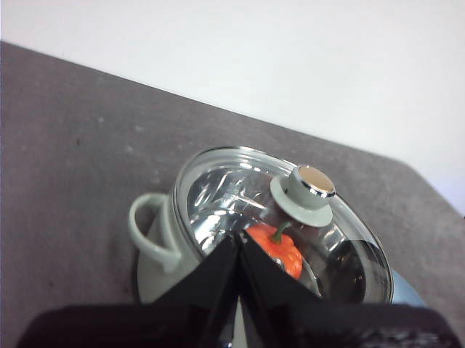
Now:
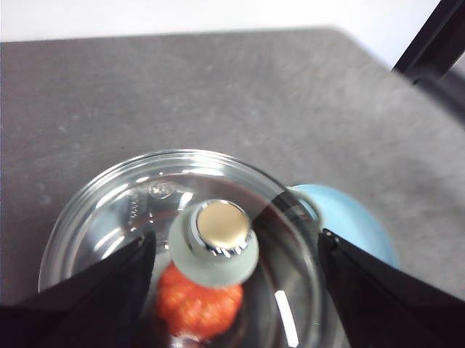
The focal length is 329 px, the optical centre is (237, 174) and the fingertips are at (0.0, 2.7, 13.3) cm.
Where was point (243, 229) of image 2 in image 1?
[327, 189]
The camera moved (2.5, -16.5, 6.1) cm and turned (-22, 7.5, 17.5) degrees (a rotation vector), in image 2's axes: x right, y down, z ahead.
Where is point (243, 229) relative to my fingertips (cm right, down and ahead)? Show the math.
Match in image 1: (327, 189)
Lens distortion: small
Without the rotation = (327, 189) rotated by (22, -7.5, -17.5) degrees = (267, 38)
Disparity in y = 38 - 229 = -191 px
Pixels from centre = 38 - 174 = -136 px
Depth = (focal length * move down - pixels from centre * move ahead) / disparity = (329 * (-16.5) - (-136) * 6.1) / (-191) = (-5428.5 - (-829.6)) / (-191) = -4598.9 / (-191) = 24.1 cm
Right of the camera = (x - centre x) * depth / focal length = (243 - 237) * 24.1 / 329 = 0.4 cm
Down from the camera = (y - centre y) * depth / focal length = (229 - 174) * 24.1 / 329 = 4.0 cm
Offset = (right, down, depth) - fingertips = (0.4, 4.0, 24.1) - (0.0, 2.7, 13.3) = (0.4, 1.3, 10.8) cm
If I closed now, would that point be between the fingertips? no
